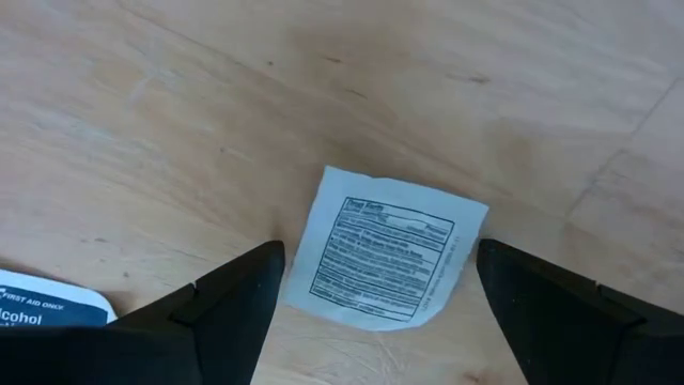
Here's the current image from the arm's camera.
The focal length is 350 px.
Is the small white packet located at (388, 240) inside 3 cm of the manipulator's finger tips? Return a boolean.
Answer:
True
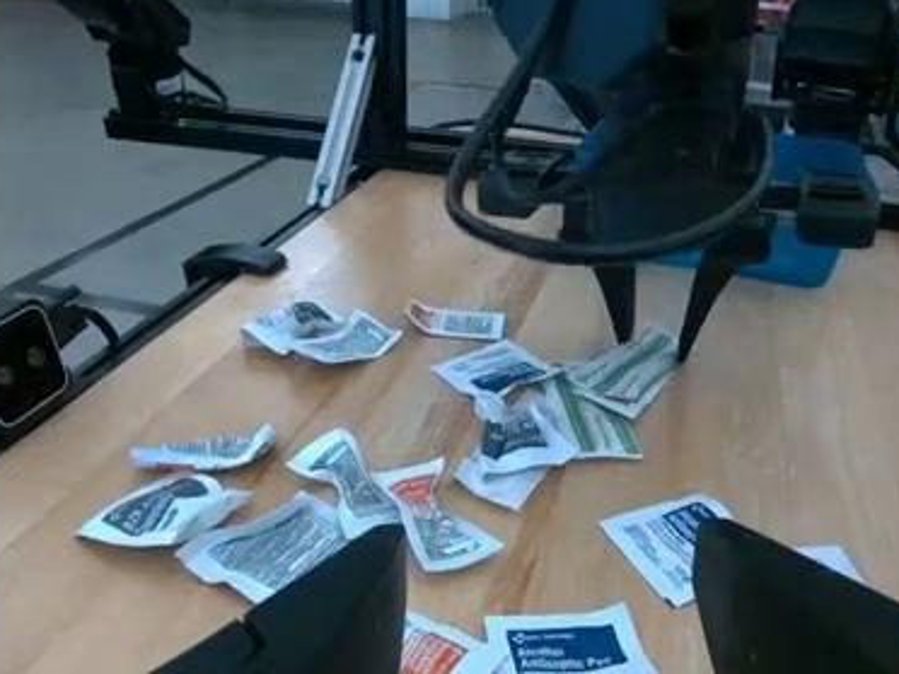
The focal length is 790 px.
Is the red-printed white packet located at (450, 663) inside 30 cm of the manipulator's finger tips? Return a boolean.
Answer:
True
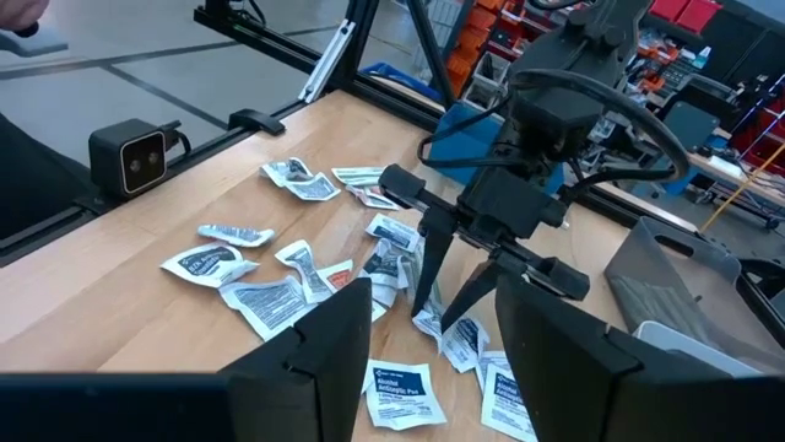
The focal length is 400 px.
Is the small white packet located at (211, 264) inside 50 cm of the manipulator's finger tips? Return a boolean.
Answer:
True
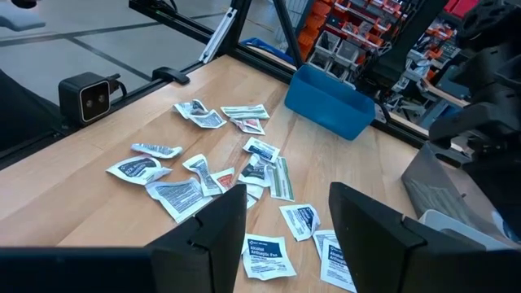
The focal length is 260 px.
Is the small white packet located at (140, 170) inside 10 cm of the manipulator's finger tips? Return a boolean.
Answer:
False
